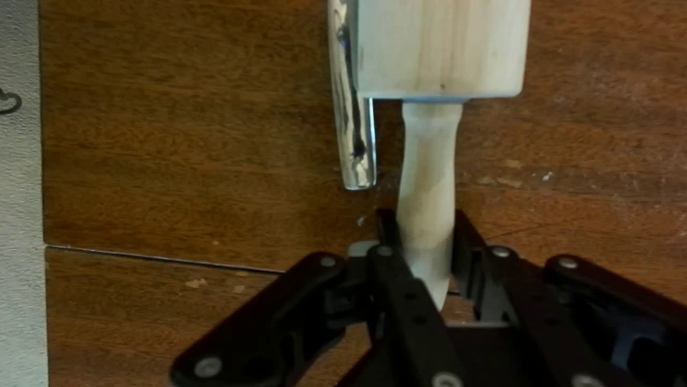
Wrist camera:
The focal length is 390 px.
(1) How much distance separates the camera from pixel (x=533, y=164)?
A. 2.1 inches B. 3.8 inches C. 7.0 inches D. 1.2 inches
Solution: C. 7.0 inches
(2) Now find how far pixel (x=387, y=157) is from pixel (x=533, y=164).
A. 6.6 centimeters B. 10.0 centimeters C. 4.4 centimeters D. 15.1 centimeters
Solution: A. 6.6 centimeters
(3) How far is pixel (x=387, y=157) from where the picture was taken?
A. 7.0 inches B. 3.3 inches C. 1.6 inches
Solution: A. 7.0 inches
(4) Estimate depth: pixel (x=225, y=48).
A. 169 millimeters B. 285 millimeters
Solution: A. 169 millimeters
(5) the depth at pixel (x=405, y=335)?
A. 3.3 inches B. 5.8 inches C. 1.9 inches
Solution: A. 3.3 inches
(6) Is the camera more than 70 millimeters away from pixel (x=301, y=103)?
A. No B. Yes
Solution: B. Yes
